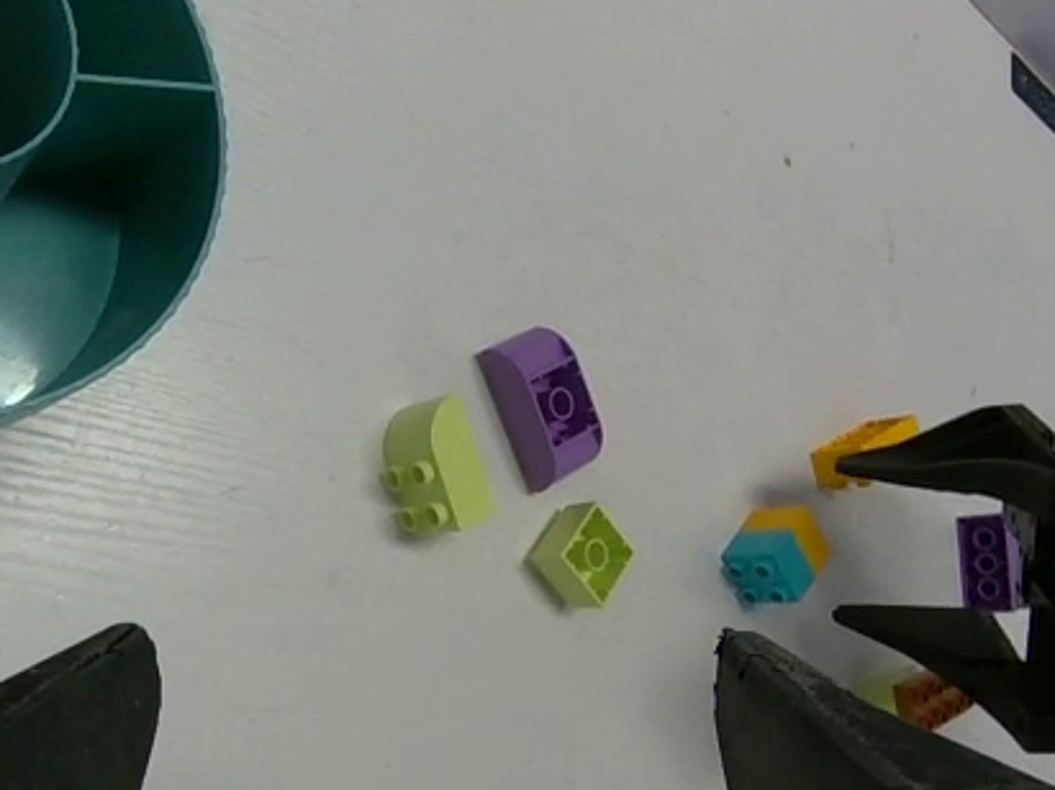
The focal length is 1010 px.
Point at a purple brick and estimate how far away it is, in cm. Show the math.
Pixel: (535, 380)
Edge pixels: (517, 337), (572, 472)
Span in pixels = sqrt((572 - 517)^2 + (472 - 337)^2) = 146 px
Real span ≈ 6.0 cm
Distance from the camera = focal length * real span / span in pixels = 1010 * 6.0 / 146 = 41.5 cm
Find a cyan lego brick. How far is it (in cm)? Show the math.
Pixel: (763, 565)
Edge pixels: (725, 571), (809, 562)
Span in pixels = sqrt((809 - 725)^2 + (571 - 562)^2) = 84 px
Real span ≈ 4.0 cm
Distance from the camera = focal length * real span / span in pixels = 1010 * 4.0 / 84 = 48.1 cm
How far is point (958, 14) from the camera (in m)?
0.71
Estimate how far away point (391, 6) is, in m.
0.40
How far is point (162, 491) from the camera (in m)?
0.33
